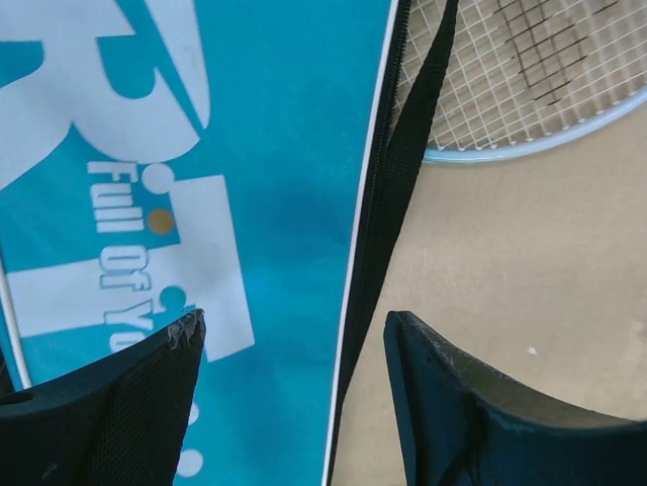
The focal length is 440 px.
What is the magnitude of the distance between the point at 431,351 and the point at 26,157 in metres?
0.174

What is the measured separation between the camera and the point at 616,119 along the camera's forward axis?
235mm

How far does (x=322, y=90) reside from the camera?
0.629 feet

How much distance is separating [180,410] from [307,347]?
10.2 centimetres

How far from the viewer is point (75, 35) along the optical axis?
0.174 m

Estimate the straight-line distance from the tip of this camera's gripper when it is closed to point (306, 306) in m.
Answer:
0.066

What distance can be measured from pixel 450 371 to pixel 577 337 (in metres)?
0.218

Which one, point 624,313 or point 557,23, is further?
point 624,313

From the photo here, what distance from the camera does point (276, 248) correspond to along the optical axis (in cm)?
20.7

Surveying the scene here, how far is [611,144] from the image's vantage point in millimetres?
238

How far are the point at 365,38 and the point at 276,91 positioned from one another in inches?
1.74

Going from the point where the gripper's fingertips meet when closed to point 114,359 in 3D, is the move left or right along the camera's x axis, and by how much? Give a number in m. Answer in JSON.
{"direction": "left", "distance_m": 0.041}

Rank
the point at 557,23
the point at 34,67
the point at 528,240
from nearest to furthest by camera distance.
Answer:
the point at 34,67, the point at 557,23, the point at 528,240

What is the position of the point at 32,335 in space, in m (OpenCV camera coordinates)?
(-0.125, 0.040, 0.185)

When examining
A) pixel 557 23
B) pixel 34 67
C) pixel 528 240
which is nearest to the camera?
pixel 34 67

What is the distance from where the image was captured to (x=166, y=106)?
187 mm

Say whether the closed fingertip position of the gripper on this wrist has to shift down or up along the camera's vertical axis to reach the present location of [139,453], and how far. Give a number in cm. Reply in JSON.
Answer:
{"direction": "down", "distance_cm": 1.8}

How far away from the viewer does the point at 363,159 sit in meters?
0.201

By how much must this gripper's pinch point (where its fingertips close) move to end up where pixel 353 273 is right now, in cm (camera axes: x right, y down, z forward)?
(2.1, -1.1, 6.8)

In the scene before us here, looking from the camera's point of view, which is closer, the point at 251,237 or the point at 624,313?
the point at 251,237

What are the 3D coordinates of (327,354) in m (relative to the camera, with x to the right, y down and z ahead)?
(0.002, 0.057, 0.220)

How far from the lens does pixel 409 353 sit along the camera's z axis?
129mm

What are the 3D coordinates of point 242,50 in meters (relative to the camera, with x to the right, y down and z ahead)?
(-0.035, -0.082, 0.185)

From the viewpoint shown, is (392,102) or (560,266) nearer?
(392,102)

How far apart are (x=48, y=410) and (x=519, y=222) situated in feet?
0.780

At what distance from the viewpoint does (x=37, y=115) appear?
175 mm

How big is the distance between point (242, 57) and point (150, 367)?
0.454 ft
